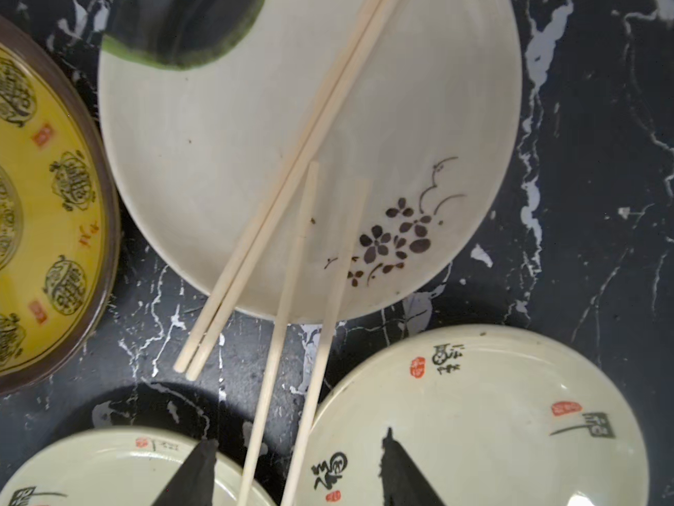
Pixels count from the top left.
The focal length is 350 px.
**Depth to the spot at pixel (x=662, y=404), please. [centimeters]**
17.7 centimeters.

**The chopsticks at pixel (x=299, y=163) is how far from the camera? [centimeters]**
I'd estimate 14.1 centimeters.

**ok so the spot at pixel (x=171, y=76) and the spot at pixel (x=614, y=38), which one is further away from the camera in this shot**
I'd go with the spot at pixel (x=614, y=38).

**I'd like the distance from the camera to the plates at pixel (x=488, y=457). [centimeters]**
Around 17.0 centimeters.

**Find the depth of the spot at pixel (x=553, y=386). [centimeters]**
It's about 16.2 centimeters away.

